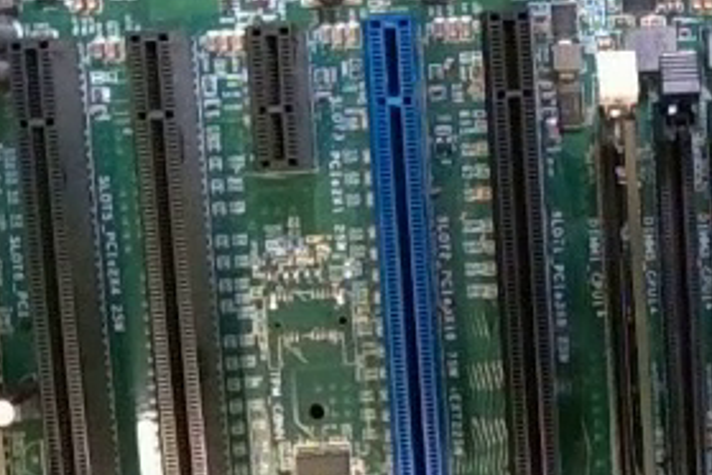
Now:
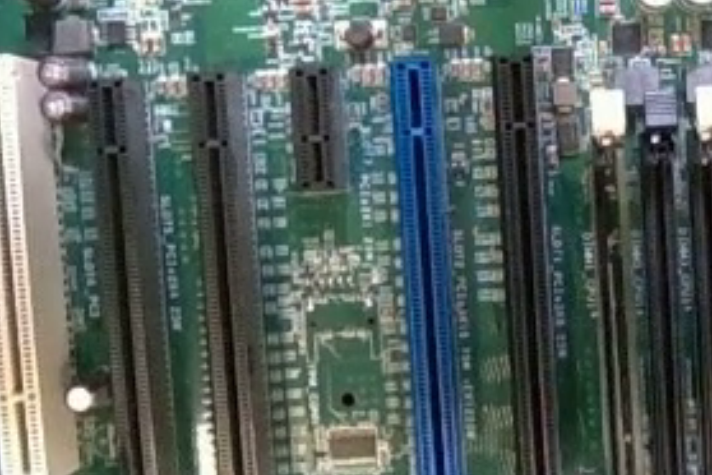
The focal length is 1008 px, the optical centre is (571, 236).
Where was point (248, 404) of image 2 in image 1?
[199, 418]
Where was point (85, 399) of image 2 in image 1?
[8, 412]
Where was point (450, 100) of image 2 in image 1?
[434, 65]
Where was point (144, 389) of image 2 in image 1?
[77, 400]
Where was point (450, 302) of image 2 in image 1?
[434, 299]
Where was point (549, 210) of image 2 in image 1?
[549, 193]
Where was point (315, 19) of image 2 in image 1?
out of view
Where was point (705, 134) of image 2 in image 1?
out of view
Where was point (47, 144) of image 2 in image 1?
out of view
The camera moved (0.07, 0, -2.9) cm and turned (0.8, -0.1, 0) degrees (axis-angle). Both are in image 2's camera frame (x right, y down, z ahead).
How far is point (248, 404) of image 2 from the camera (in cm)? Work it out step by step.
In image 1: (199, 418)
Lens distortion: small
With the camera's turn undone = (199, 418) rotated by (-0.8, 0.1, 0) degrees = (200, 432)
Parallax in x = 200 - 248 = -48 px
Pixels from centre = 200 - 571 = -371 px
Depth = (focal length * move right - pixels from centre * move ahead) / parallax = (1008 * 0.07 - (-371) * (-2.9)) / (-48) = (70.56 - 1075.9) / (-48) = -1005.34 / (-48) = 20.9 cm
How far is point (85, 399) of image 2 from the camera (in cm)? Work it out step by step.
In image 1: (8, 412)
Lens distortion: small
With the camera's turn undone = (8, 412) rotated by (-0.8, 0.1, 0) degrees = (9, 426)
Parallax in x = 9 - 85 = -76 px
Pixels from centre = 9 - 571 = -562 px
Depth = (focal length * move right - pixels from centre * move ahead) / parallax = (1008 * 0.07 - (-562) * (-2.9)) / (-76) = (70.56 - 1629.8) / (-76) = -1559.24 / (-76) = 20.5 cm
